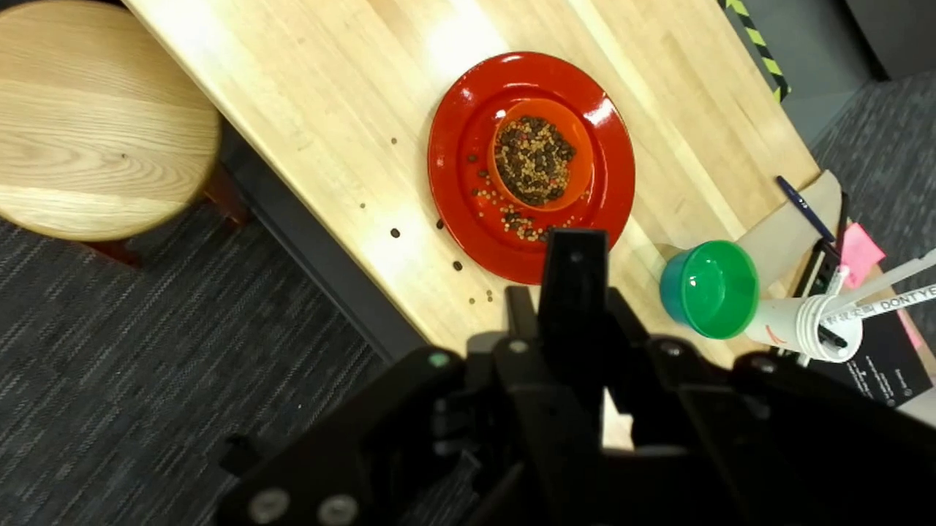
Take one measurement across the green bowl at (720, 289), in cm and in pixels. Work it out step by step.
Physical size ≈ 12.4 cm
Opposite edges: (667, 311), (757, 274)
Size in pixels = √((757 - 667)² + (311 - 274)²) = 97 px
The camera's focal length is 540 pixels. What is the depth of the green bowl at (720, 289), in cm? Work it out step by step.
Depth = focal length · physical size / size in pixels = 540 · 12.4 / 97 = 69.0 cm
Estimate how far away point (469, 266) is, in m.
0.587
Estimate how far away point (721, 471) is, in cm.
8.0
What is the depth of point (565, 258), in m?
0.150
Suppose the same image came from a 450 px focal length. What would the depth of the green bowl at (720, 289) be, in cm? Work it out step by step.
Depth = focal length · physical size / size in pixels = 450 · 12.4 / 97 = 57.5 cm
